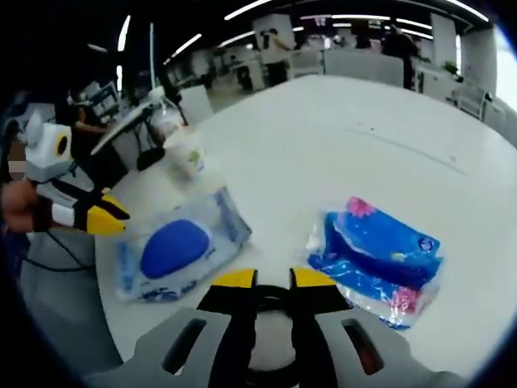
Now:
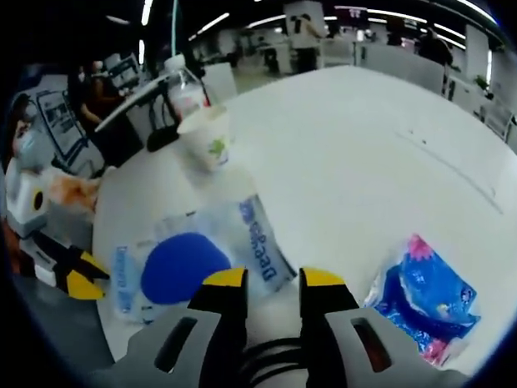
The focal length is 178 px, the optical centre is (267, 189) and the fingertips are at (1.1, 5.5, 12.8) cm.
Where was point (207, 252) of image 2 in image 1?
[192, 232]
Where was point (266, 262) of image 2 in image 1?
[231, 227]
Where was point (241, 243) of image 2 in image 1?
[216, 220]
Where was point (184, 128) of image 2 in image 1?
[167, 144]
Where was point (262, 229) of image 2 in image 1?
[228, 207]
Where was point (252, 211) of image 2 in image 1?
[222, 197]
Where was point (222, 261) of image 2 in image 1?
[202, 235]
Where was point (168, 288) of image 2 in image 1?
[163, 265]
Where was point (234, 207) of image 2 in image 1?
[210, 197]
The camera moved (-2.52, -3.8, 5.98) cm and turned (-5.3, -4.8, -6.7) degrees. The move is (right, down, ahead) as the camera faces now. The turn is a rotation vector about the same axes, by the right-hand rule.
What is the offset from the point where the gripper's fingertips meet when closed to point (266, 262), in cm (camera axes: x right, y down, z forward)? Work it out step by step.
Same point in image 1: (231, 227)
Lens distortion: small
Without the rotation = (231, 227) rotated by (5.3, 4.8, 6.7) degrees = (244, 206)
Shift in y = 206 - 262 = -56 px
Pixels from centre = 206 - 189 = 17 px
Depth = (focal length × move down - pixels from centre × move ahead) / shift = (178 × (-3.8) - 17 × 5.98) / (-56) = (-676.4 - 101.66) / (-56) = -778.06 / (-56) = 13.9 cm
Right of the camera ≈ -0.1 cm
Down from the camera ≈ 6.1 cm
From the fingertips = (right, down, depth) - fingertips = (-0.1, 6.1, 13.9) - (1.1, 5.5, 12.8) = (-1.2, 0.6, 1.1) cm
If I closed now, would that point be between the fingertips? maybe
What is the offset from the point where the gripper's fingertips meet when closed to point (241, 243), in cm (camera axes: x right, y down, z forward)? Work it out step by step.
Same point in image 1: (216, 220)
Lens distortion: small
Without the rotation = (216, 220) rotated by (5.3, 4.8, 6.7) degrees = (230, 198)
Shift in y = 198 - 243 = -45 px
Pixels from centre = 198 - 189 = 9 px
Depth = (focal length × move down - pixels from centre × move ahead) / shift = (178 × (-3.8) - 9 × 5.98) / (-45) = (-676.4 - 53.82) / (-45) = -730.22 / (-45) = 16.2 cm
Right of the camera ≈ -2.5 cm
Down from the camera ≈ 5.1 cm
From the fingertips = (right, down, depth) - fingertips = (-2.5, 5.1, 16.2) - (1.1, 5.5, 12.8) = (-3.6, -0.4, 3.4) cm
If I closed now, would that point be between the fingertips? no
